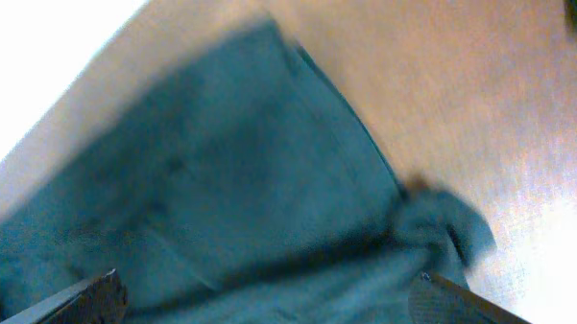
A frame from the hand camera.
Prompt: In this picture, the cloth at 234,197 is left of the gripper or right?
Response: left

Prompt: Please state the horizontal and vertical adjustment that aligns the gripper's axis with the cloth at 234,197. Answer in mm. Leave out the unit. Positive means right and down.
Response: [-30, 67]

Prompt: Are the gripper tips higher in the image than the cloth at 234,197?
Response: no

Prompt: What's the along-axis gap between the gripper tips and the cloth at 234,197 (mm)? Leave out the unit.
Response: 174

